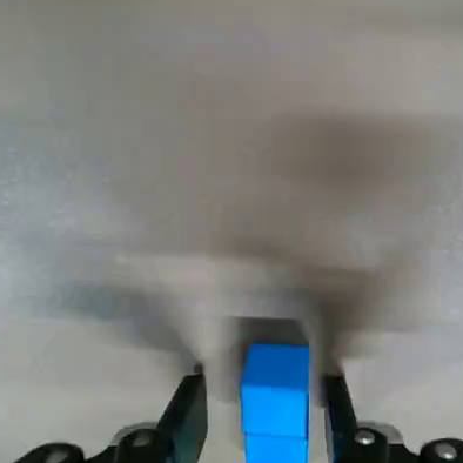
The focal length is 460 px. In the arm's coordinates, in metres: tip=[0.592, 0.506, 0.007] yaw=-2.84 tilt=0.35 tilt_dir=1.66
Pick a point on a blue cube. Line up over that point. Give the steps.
Blue cube: at (275, 387)
Where the gripper would land: (266, 392)
Gap right in the picture ≈ 0.006 m
Gap up in the picture ≈ 0.022 m
Picture right, in the arm's axes = (cos(yaw), sin(yaw)) = (cos(-2.84), sin(-2.84)) = (-0.955, -0.297)
Picture up, in the arm's axes = (-sin(yaw), cos(yaw)) = (0.297, -0.955)
Move = gap right * picture right + gap up * picture up = 0.006 * (-0.955, -0.297) + 0.022 * (0.297, -0.955) = (0.001, -0.023) m
Target = tip + move = (0.592, 0.506) + (0.001, -0.023) = (0.593, 0.483) m
Length of the move = sqrt(0.001^2 + (-0.023)^2) = 0.023 m
Lined up already (within 0.02 m)? 0.023 >= 0.02, so no
